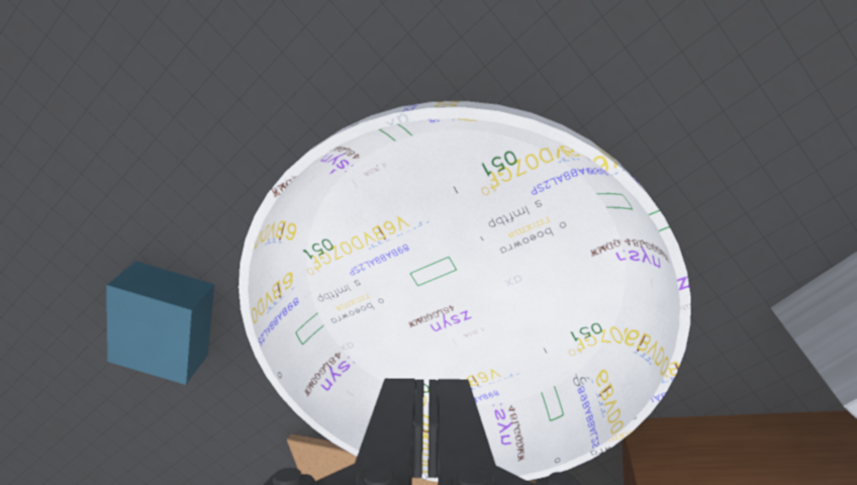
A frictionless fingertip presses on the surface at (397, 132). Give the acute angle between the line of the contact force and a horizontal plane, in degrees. 41
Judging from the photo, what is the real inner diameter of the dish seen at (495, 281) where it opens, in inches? 5
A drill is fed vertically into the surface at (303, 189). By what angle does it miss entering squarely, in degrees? 62
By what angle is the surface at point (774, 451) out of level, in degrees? 90
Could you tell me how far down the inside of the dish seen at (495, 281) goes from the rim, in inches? 1
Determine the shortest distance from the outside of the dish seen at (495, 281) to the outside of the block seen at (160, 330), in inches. 1
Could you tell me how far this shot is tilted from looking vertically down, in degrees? 28
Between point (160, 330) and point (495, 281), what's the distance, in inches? 5
